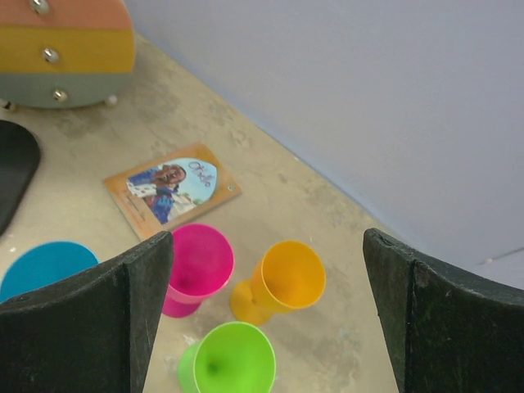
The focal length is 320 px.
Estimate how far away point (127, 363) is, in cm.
10.1
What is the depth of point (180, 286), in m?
0.45
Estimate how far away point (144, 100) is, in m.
0.63
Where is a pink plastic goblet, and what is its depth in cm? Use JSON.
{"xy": [205, 257], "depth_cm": 41.2}
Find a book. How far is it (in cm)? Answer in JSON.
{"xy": [160, 194], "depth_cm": 54.2}
